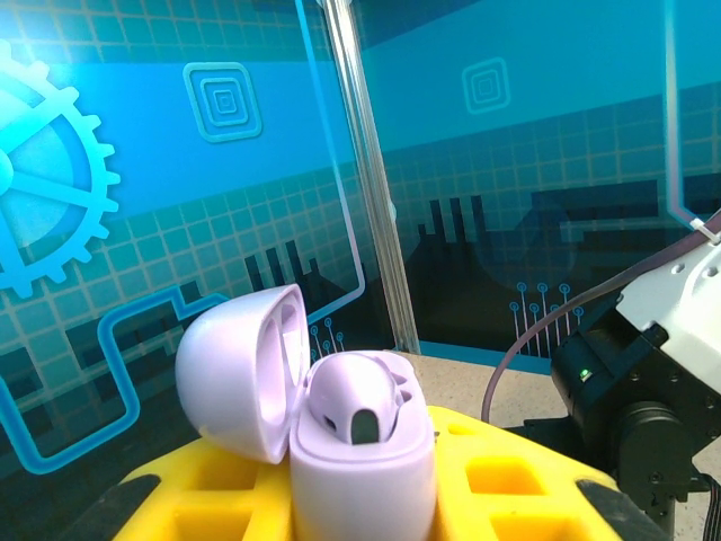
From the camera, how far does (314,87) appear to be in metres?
0.801

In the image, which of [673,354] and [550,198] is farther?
[550,198]

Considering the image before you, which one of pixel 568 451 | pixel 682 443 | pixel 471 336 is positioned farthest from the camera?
pixel 471 336

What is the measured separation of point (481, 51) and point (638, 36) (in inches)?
8.47

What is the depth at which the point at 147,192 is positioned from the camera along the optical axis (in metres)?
0.588

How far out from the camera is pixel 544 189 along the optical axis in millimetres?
697

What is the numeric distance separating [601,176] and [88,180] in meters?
0.696

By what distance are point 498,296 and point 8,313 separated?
0.729 m

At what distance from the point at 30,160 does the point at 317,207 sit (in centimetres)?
43.2

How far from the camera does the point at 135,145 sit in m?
0.577

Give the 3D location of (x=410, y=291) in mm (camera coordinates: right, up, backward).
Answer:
(109, -46, -952)

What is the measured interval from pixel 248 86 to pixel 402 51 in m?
0.280

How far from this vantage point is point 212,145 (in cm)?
65.7

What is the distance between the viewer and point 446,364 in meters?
0.833

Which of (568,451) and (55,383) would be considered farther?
(55,383)

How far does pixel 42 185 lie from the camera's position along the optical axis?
50.2 centimetres

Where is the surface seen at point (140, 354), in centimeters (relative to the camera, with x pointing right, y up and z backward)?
(-29.3, -11.3, -58.1)

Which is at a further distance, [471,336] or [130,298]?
[471,336]

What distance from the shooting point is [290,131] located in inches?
30.01

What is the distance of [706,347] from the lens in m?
0.203

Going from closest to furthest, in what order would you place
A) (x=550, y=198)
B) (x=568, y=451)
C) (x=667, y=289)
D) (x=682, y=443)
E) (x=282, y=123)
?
(x=682, y=443) < (x=667, y=289) < (x=568, y=451) < (x=550, y=198) < (x=282, y=123)

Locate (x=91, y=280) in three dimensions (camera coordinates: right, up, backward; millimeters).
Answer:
(-333, -13, -539)

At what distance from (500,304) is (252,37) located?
632mm
